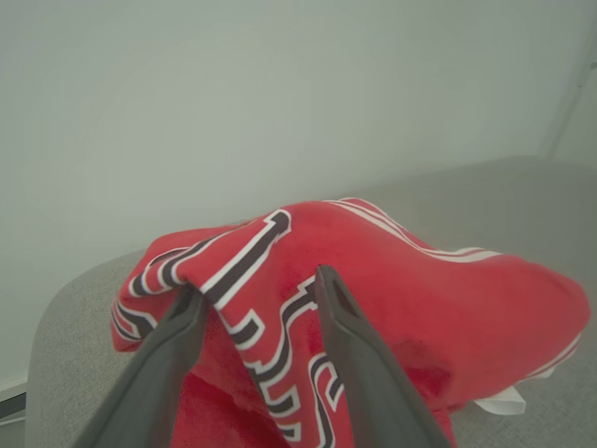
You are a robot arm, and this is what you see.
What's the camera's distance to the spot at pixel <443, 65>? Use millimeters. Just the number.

617

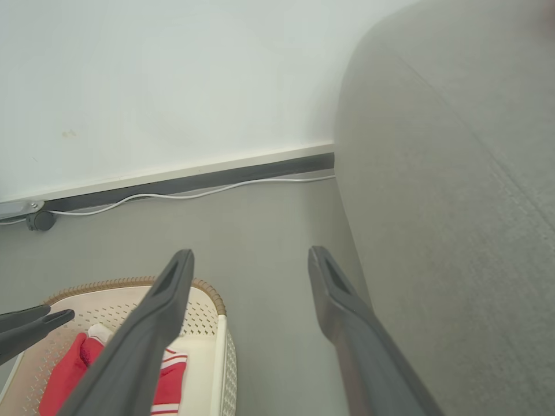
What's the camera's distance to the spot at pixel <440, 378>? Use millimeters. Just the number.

188

